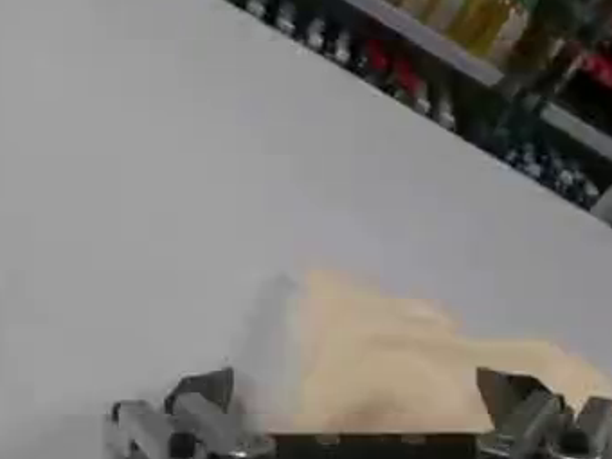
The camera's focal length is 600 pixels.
The front-to-back separation from the spot at pixel (6, 200) back to the spot at pixel (36, 47) is 0.097m.
The front-to-back separation from the spot at pixel (105, 364) back to the spot at pixel (177, 9) is 0.278m.
The front-to-back separation from the spot at pixel (499, 89) back to the spot at pixel (447, 85) is 0.213m.
The picture puts the spot at pixel (85, 353) at a depth of 0.217m.
A straight line from the spot at pixel (105, 364) to the spot at pixel (85, 353) would be 0.008m long.
